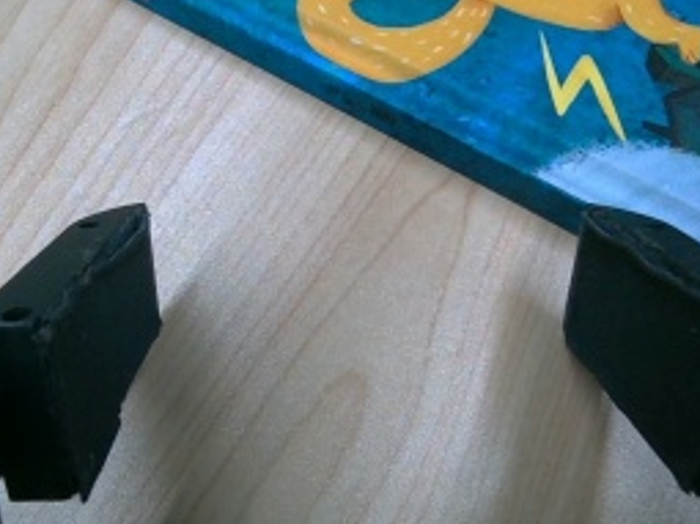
(1) In three-dimensional space, how far apart are the point at column 80, row 443 and the point at column 201, row 171?
(A) 6.2 centimeters
(B) 10.8 centimeters
(C) 3.5 centimeters
Solution: A
(2) what depth is the point at column 234, row 237 at
(A) 16.7 centimeters
(B) 11.1 centimeters
Solution: B
(3) Estimate how far from the lens the point at column 80, row 443 is.
(A) 1.8 centimeters
(B) 3.5 centimeters
(C) 6.9 centimeters
Solution: C
(4) Can you tell how far the point at column 511, row 388 is from the camera?
(A) 5.4 centimeters
(B) 10.1 centimeters
Solution: B
(5) Distance from camera to the point at column 201, row 171: does it exceed 20 centimeters?
(A) No
(B) Yes
Solution: A
(6) Depth to the point at column 231, row 297, please.
(A) 5.0 centimeters
(B) 10.5 centimeters
Solution: B
